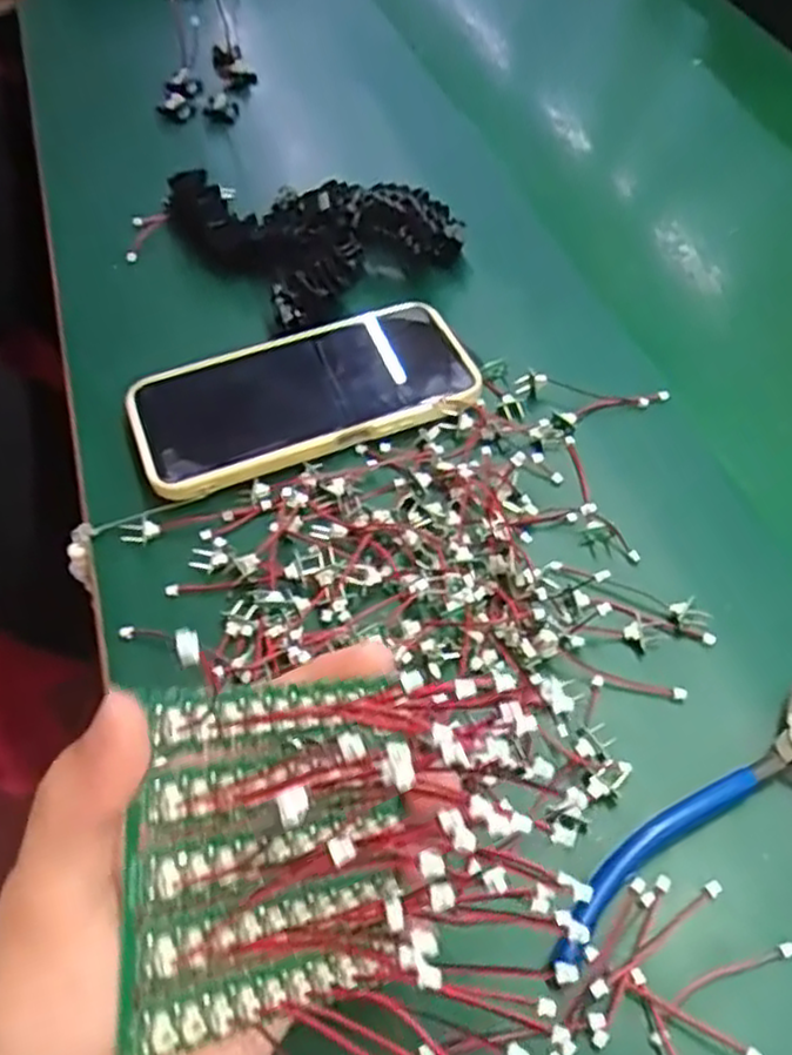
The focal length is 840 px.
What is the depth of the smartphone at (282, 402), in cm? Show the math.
Edge pixels: (135, 448), (465, 350)
Actual span across the view ≈ 17.6 cm
Apparent span = √((465 − 135)² + (448 − 350)²) = 344 px
Distance = focal length × actual span / apparent span = 840 × 17.6 / 344 = 43.0 cm
